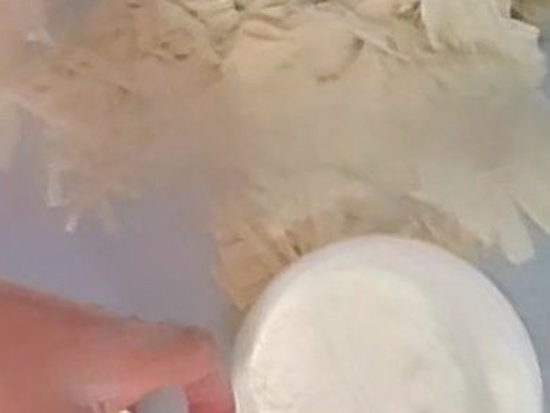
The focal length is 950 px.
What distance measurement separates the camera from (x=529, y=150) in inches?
28.71

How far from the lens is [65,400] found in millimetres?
292

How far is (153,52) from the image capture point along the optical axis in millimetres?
666

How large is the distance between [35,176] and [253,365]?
0.20 metres

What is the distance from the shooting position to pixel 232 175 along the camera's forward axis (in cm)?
67.1

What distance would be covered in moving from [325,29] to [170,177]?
0.482 feet

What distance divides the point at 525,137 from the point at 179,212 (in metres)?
0.26

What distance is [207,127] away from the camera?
66.9 cm

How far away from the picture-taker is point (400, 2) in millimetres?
659

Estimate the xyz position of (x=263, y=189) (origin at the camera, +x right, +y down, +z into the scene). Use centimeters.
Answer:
(-0.9, -1.2, 67.1)

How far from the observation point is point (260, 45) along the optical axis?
65.8 centimetres

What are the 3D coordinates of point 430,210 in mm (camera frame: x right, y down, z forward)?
(110, 3, 711)

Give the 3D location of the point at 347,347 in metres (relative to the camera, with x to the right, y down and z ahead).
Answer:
(0.048, 0.097, 0.668)

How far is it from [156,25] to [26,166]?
0.452 feet

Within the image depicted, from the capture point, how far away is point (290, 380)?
0.66m

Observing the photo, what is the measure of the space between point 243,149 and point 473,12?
182mm

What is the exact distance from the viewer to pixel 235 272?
669 mm

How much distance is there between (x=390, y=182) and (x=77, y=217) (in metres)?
0.23
